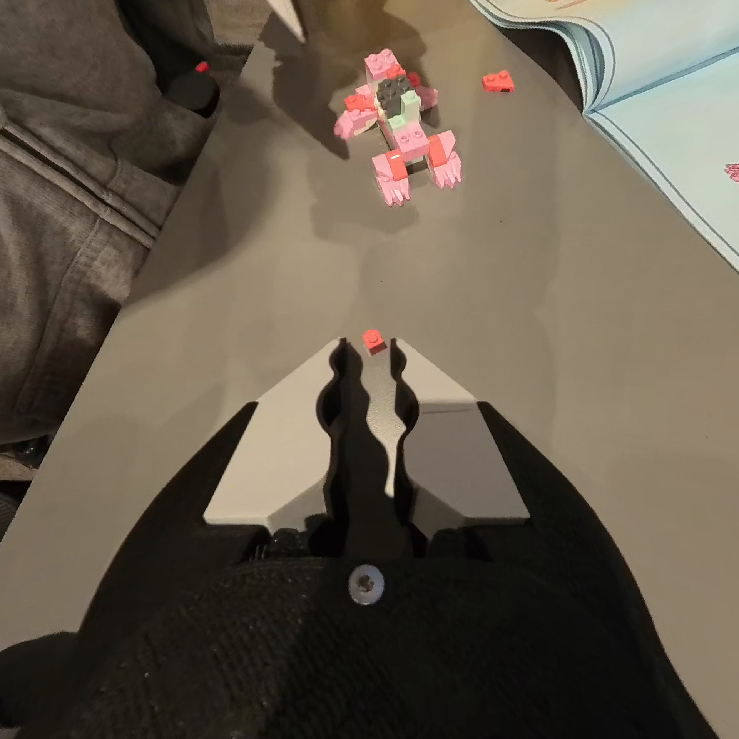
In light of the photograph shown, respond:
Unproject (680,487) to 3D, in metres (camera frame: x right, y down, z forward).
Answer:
(0.122, 0.046, 0.122)

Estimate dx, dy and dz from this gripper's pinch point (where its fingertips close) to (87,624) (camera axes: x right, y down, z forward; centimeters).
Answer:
(-4.4, 5.4, -10.4)

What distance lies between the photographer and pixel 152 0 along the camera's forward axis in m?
0.216

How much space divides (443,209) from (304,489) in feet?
0.556

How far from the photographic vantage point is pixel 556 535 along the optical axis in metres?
0.060

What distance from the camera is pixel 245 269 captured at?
18.3 centimetres

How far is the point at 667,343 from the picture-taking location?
5.48 inches

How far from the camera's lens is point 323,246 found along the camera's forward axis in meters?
0.180

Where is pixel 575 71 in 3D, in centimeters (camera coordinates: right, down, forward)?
(13.0, -18.9, 19.6)

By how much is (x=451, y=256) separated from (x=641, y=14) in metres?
0.161

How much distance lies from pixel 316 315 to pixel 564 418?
5.06 inches

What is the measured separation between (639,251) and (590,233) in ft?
0.079

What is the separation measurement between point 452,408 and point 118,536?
16.5 cm

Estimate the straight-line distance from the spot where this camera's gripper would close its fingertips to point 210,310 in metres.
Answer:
0.096

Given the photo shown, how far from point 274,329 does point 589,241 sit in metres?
0.171

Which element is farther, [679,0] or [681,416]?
[679,0]

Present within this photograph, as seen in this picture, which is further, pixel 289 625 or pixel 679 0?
pixel 679 0

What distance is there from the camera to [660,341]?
0.140 meters

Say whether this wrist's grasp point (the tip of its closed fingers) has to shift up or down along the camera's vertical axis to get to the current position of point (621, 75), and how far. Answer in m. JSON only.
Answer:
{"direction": "up", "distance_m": 0.147}

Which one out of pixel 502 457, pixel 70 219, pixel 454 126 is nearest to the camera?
pixel 502 457

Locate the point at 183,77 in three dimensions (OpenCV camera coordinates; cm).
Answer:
(-14.5, -22.8, 24.1)

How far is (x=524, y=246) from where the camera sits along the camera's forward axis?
0.537 feet

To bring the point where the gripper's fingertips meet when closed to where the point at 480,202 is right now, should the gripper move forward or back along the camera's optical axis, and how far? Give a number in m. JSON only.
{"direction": "forward", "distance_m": 0.022}

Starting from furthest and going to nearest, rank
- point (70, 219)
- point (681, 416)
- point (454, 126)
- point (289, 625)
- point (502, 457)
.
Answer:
point (454, 126), point (70, 219), point (681, 416), point (502, 457), point (289, 625)

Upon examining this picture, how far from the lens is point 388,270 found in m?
0.170

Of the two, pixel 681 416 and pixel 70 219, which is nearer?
pixel 681 416

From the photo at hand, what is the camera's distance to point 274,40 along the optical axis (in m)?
0.247
